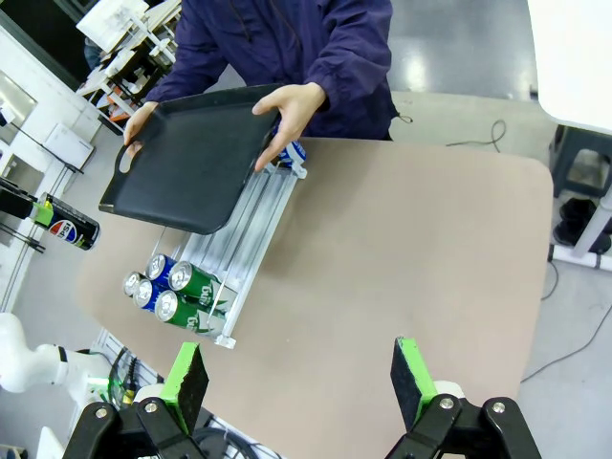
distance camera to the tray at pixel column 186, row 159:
60 centimeters
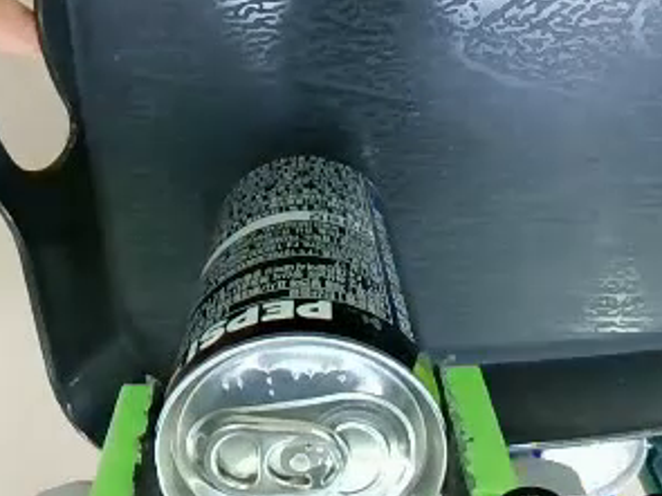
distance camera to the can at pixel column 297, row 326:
13 centimeters
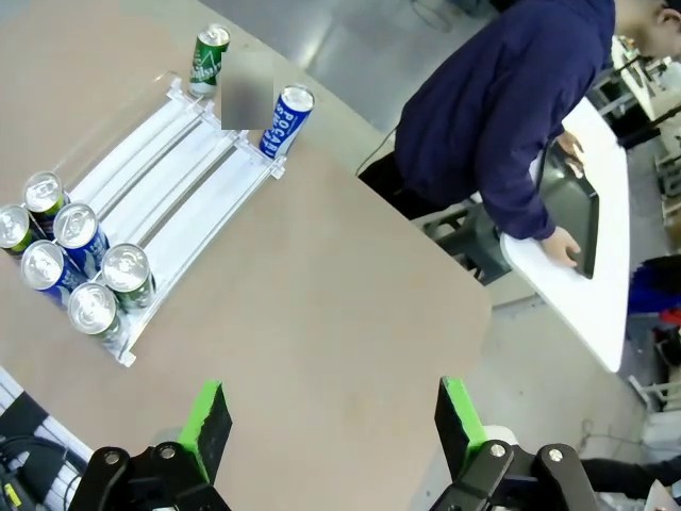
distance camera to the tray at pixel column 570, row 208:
100 centimeters
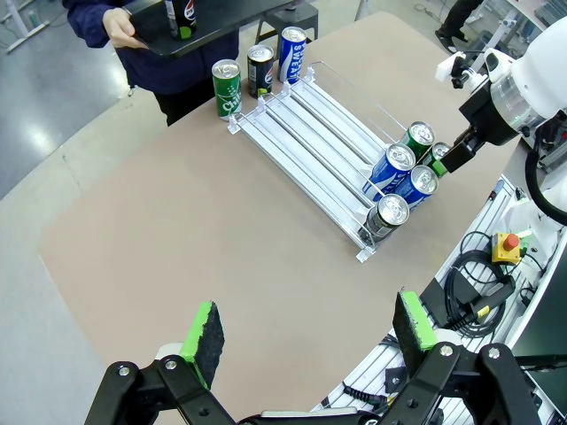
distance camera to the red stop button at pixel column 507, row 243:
68 centimeters
